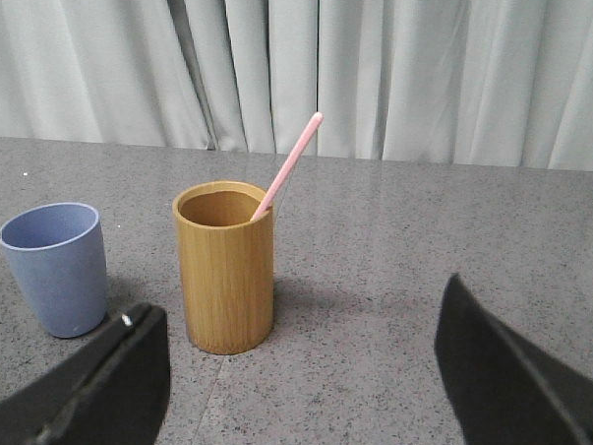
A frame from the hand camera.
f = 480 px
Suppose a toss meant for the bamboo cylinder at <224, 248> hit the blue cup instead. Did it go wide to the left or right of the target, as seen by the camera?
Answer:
left
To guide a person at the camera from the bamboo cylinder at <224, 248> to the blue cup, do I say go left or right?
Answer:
left
